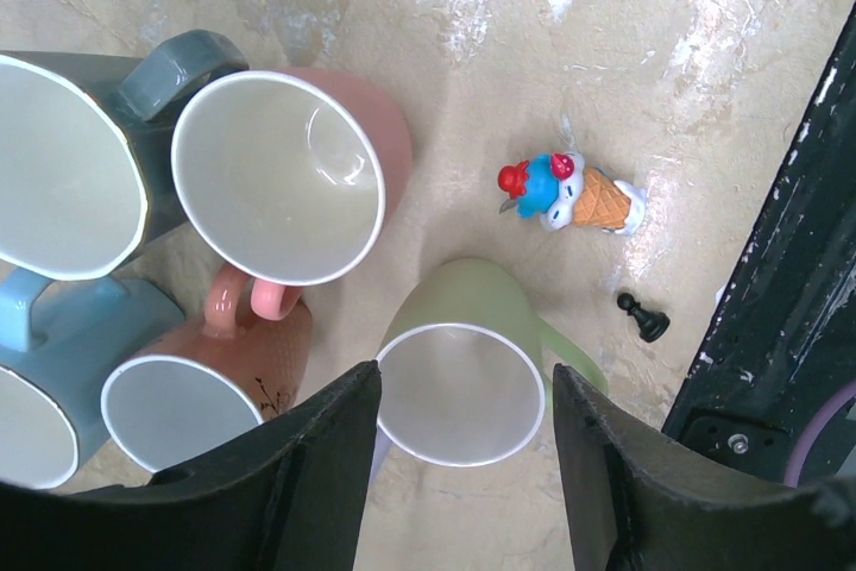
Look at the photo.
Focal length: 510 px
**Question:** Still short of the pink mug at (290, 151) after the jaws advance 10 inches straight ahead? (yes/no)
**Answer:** No.

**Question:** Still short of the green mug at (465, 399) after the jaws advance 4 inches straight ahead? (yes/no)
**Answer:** No.

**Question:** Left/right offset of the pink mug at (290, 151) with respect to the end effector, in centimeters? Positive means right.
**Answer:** -9.8

